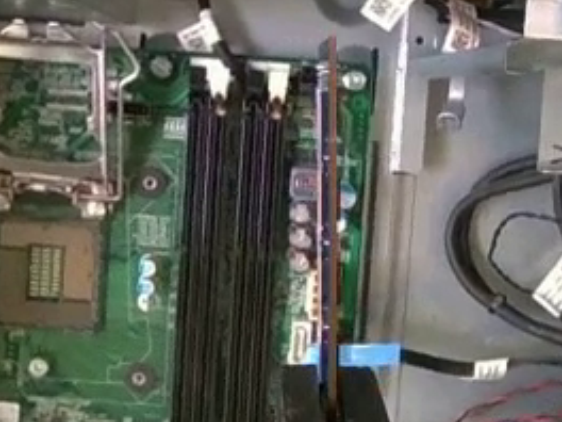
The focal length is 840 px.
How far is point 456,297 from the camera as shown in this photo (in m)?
0.34

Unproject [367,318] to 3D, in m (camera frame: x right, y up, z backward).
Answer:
(0.034, -0.041, -0.334)

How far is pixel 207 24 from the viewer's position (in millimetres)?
308

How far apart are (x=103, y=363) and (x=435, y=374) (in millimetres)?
130

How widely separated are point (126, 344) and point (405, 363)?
0.10 m

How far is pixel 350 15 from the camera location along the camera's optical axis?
318 mm

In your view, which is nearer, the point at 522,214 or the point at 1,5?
the point at 1,5

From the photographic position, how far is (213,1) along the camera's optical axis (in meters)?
0.31

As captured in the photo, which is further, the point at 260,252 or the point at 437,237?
the point at 437,237

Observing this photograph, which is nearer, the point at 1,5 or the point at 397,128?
the point at 1,5

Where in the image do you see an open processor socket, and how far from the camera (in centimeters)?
(45, 175), 31.0 centimeters

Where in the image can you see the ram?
[326,190]

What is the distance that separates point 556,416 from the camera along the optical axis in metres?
0.34

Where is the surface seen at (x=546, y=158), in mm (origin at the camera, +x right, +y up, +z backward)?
(86, 17, -273)

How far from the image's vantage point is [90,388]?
32.8cm

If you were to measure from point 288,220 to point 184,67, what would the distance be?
0.226ft

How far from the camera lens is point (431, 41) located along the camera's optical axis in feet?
1.03

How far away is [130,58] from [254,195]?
0.222 feet

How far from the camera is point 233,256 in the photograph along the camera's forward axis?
0.32 metres
